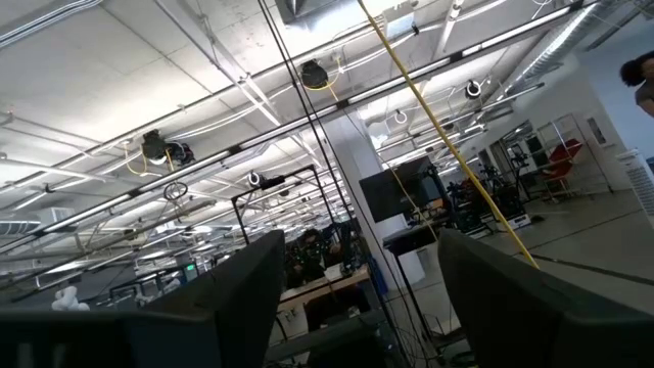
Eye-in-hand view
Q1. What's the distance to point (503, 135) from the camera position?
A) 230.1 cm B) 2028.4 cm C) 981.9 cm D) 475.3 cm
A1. D)

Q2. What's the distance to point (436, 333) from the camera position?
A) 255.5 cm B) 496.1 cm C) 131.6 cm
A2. A)

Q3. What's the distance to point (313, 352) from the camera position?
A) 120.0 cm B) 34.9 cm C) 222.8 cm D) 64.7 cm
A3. C)

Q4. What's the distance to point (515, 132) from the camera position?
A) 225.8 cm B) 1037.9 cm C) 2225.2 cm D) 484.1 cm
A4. D)

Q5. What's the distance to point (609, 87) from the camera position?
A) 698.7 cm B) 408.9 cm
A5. B)

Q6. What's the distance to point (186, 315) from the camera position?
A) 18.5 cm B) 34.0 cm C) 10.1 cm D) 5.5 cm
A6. D)

